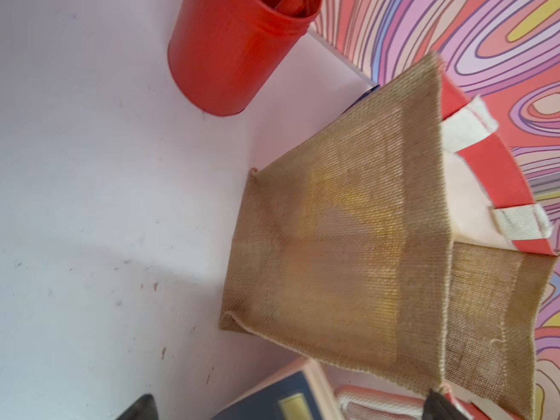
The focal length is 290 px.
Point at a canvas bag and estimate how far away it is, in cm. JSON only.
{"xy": [355, 283], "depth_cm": 20.1}
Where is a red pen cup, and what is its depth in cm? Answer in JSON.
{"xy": [233, 38], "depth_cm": 24.8}
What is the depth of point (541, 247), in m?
0.280
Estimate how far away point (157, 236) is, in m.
0.300
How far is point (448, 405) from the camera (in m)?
0.083
